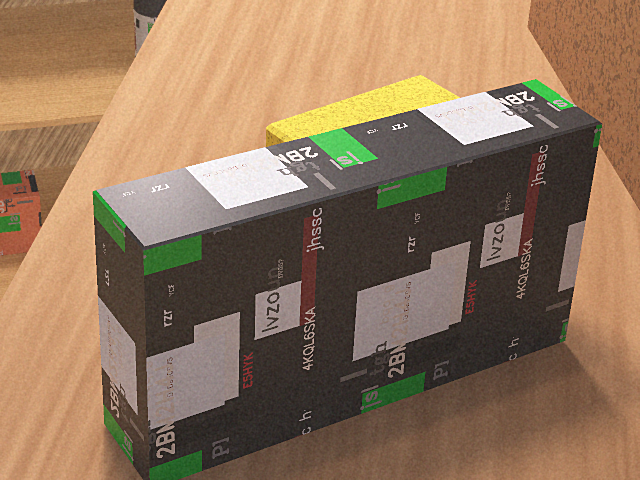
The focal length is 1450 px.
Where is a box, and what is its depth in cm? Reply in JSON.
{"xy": [336, 273], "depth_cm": 45.8}
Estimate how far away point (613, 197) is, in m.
0.629
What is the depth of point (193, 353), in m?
0.443
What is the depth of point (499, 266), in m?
0.498
